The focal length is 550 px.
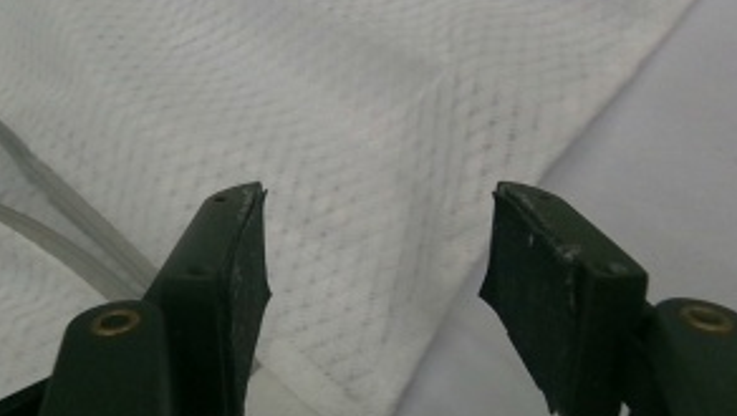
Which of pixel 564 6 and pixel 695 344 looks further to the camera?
pixel 564 6

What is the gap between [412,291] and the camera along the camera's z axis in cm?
15.4

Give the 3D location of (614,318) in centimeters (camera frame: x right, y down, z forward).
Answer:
(3.2, 1.5, 7.3)

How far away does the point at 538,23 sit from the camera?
0.183m

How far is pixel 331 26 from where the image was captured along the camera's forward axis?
0.196 metres

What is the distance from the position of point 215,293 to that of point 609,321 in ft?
0.170

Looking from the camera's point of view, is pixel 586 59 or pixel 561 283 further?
pixel 586 59

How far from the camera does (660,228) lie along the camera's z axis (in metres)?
0.152

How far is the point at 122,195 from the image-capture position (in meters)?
0.179

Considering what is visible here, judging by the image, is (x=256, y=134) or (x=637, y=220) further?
(x=256, y=134)

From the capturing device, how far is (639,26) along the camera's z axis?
0.583 ft

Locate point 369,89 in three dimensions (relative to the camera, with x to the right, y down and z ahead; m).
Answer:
(0.000, -0.040, 0.184)

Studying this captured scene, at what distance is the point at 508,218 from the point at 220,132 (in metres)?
0.118

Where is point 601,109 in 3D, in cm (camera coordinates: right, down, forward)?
(7.1, -3.0, 16.9)

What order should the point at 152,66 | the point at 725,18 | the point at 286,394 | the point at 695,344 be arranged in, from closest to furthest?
the point at 695,344, the point at 286,394, the point at 725,18, the point at 152,66

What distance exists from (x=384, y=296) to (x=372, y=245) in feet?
0.051

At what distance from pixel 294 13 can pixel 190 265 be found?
15.0 centimetres

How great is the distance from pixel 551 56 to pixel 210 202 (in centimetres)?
12.8

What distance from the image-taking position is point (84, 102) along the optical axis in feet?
0.644

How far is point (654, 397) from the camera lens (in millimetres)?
67

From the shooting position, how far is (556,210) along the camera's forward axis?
0.090 meters

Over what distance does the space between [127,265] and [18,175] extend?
6.1 centimetres

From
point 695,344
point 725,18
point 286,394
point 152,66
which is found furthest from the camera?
point 152,66
